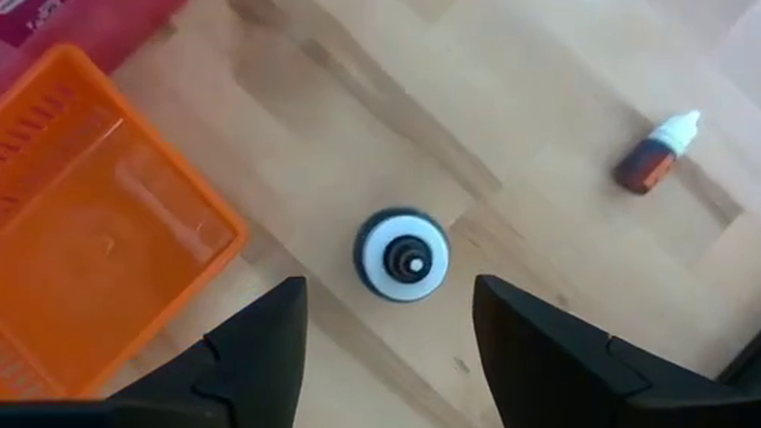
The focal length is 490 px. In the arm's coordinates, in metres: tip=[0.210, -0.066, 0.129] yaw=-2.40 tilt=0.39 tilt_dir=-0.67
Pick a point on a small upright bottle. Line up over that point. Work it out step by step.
Small upright bottle: at (400, 256)
Where the gripper would land: (397, 281)
Gap right in the image ≈ 0.000 m
Gap up in the image ≈ 0.008 m
Image right, in the arm's axes = (cos(yaw), sin(yaw)) = (cos(-2.40), sin(-2.40)) = (-0.737, -0.675)
Image up, in the arm's axes = (-sin(yaw), cos(yaw)) = (0.675, -0.737)
Move = gap right * image right + gap up * image up = 0.000 * (-0.737, -0.675) + 0.008 * (0.675, -0.737) = (0.005, -0.006) m
Goal = tip + move = (0.210, -0.066) + (0.005, -0.006) = (0.215, -0.072) m
Length of the move = sqrt(0.005^2 + (-0.006)^2) = 0.008 m
Lined up before moving (within 0.02 m)? 0.008 < 0.02, so yes
